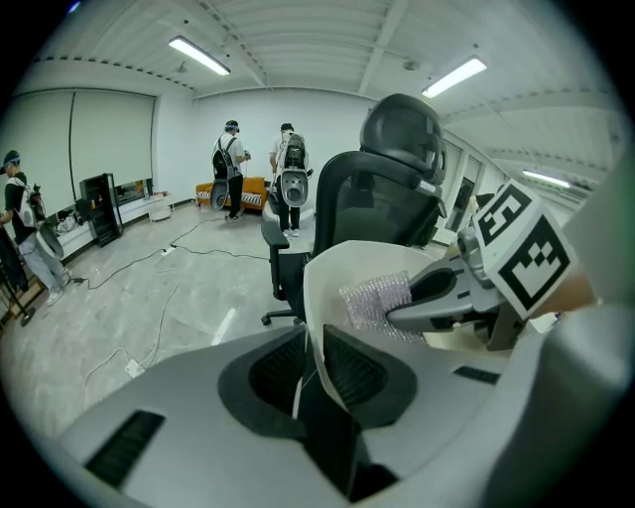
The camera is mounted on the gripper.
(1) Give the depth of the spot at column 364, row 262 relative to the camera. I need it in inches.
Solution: It's about 9.6 in away.
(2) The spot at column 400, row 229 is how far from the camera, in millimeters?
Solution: About 495 mm from the camera.
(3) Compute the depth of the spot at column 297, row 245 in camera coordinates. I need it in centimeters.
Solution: About 200.4 cm.
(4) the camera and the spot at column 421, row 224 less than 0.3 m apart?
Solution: no
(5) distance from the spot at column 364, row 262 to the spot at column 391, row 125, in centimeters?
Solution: Around 32.4 cm, point to point.
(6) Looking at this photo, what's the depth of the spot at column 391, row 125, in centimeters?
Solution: 26.2 cm or so.
